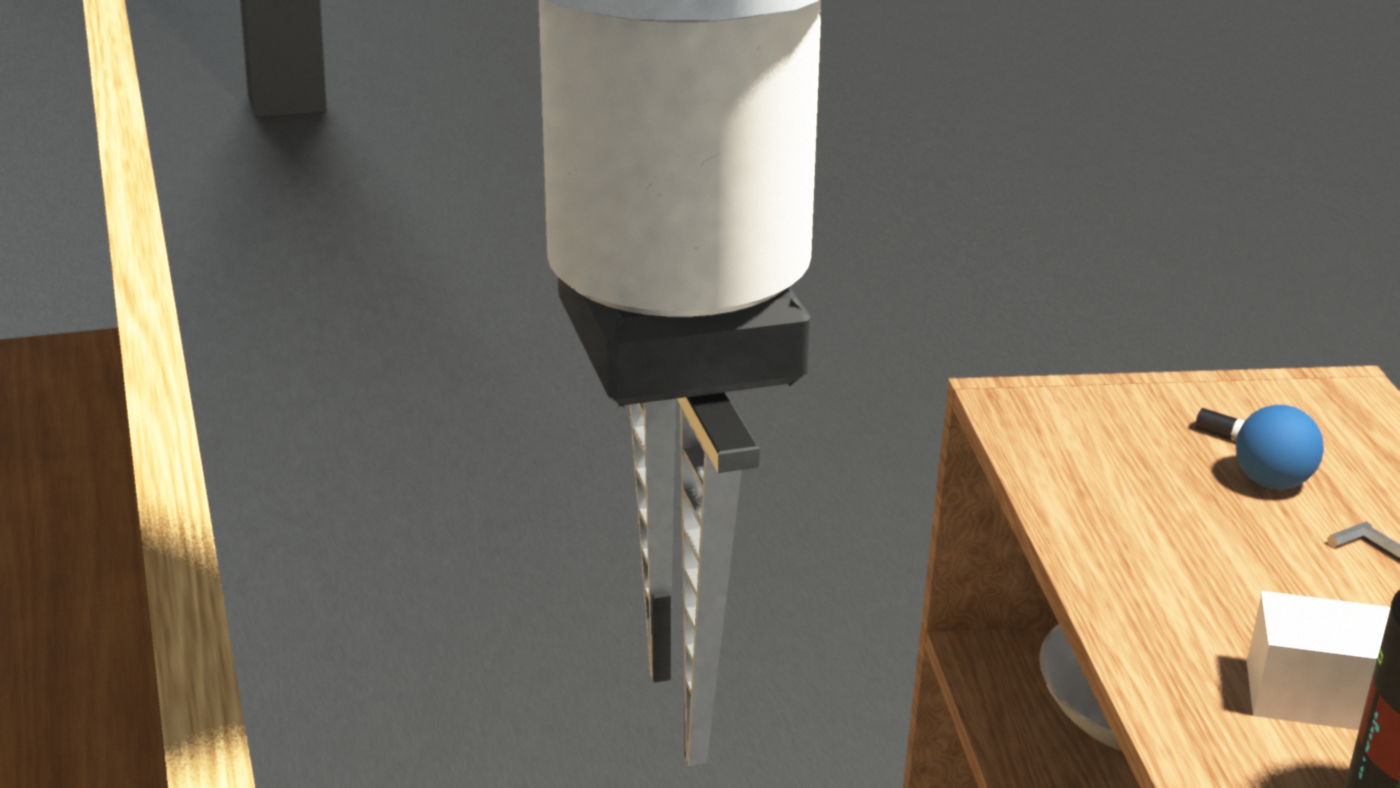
As for point <396, 313> and point <660, 570>, the farther away is point <396, 313>.
The range from the camera to point <93, 649> is 1.062 m.
The extra depth of point <1270, 95> over point <739, 39> is 3.820 m.
